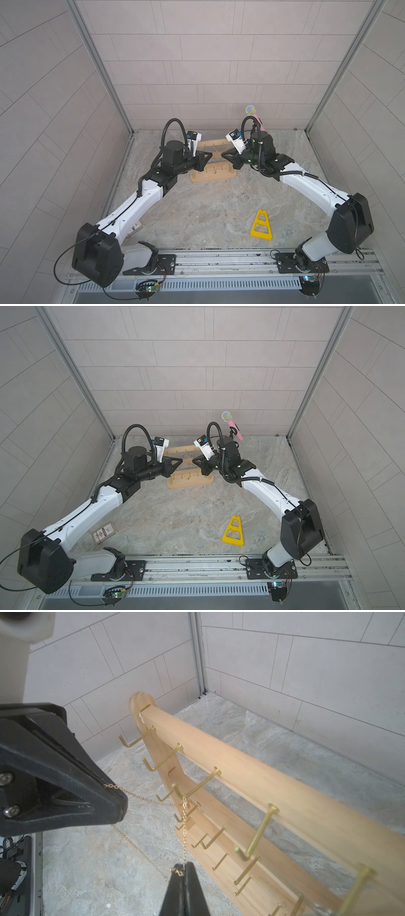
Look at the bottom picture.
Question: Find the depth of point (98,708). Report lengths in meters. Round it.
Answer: It's roughly 0.56 meters from the lens.

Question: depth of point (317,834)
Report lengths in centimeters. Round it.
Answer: It's about 8 centimeters away.

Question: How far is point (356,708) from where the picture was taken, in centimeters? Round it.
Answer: I'd estimate 40 centimeters.

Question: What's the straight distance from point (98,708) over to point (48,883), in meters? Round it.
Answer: It's about 0.49 meters.

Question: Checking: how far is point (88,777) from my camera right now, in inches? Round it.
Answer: It's roughly 4 inches from the lens.

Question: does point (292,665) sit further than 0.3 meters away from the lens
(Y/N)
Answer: Y.

